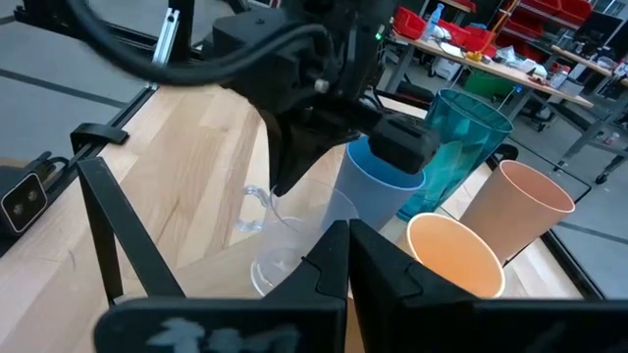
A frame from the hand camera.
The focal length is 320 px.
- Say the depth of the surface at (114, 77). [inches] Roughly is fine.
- 79 in
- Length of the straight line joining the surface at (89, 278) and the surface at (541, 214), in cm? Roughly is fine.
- 41 cm
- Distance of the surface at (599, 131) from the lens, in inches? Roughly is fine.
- 116 in
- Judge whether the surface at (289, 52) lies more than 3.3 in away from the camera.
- Yes
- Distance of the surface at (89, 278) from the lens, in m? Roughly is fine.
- 0.28 m
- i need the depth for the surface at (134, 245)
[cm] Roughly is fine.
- 13 cm
